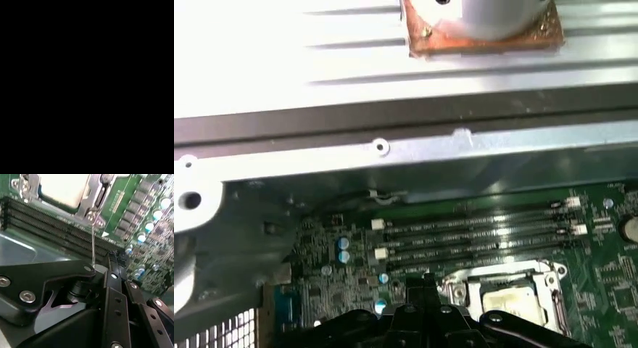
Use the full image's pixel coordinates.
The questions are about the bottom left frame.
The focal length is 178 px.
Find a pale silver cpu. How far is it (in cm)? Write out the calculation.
Position in the image: (61, 187)
Opposite edges: (41, 188), (84, 188)
Span in the image = 84 - 41 = 43 px
Real span: about 4.2 cm
Depth = focal length * real span / span in the image = 178 * 4.2 / 43 = 17.4 cm
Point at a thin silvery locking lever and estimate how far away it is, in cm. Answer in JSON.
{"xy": [93, 240], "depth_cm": 19.9}
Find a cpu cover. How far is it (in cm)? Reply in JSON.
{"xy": [99, 193], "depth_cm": 16.5}
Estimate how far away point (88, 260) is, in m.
0.223
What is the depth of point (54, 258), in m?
0.222
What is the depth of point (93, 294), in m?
0.113
